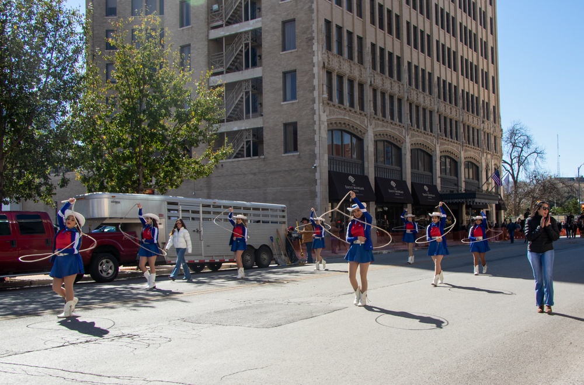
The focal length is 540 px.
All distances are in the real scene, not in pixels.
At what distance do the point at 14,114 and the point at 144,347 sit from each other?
51.0 ft

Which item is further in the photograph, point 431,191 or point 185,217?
point 431,191

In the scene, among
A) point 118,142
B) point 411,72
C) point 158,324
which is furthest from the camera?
point 411,72

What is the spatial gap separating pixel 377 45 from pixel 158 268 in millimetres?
25712

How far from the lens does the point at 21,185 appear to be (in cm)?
2162

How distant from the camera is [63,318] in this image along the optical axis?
9.16m

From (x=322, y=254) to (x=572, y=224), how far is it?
3294 centimetres

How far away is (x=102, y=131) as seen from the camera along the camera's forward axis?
2484 centimetres

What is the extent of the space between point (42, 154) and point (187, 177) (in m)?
8.38

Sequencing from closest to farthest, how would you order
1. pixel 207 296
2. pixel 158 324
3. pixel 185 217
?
pixel 158 324
pixel 207 296
pixel 185 217

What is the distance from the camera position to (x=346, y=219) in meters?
35.4

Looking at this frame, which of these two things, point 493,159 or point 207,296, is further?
point 493,159

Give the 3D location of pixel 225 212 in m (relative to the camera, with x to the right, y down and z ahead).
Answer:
(-2.55, 0.77, 20.50)

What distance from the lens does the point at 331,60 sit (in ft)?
112

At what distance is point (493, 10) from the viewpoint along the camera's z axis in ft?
205

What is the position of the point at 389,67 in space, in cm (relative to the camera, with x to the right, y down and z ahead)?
(744, -959, 4119)

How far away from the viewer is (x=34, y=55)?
1952cm

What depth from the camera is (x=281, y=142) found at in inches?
1330

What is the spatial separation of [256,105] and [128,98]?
1266cm

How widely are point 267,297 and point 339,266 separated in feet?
30.8

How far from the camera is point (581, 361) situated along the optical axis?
6238 millimetres

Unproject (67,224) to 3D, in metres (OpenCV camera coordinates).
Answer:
(-4.02, 0.58, 9.63)

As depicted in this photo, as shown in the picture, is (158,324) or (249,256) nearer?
(158,324)
